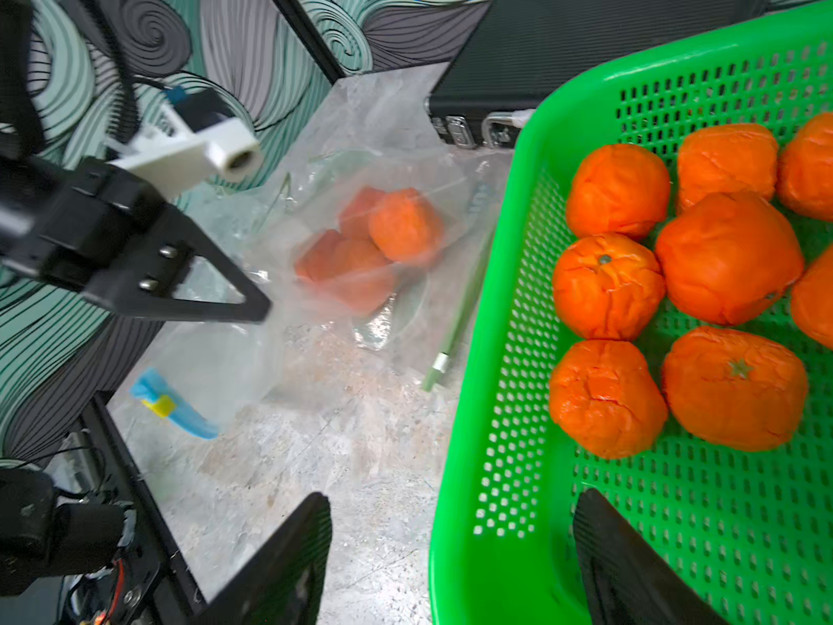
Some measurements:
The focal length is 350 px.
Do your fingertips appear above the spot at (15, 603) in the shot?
Yes
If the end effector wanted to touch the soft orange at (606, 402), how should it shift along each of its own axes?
9.1 cm right, 4.6 cm down, 9.6 cm forward
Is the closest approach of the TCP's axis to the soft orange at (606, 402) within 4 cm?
No
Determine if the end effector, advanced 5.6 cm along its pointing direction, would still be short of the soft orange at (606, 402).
Yes
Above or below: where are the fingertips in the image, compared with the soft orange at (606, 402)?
Below
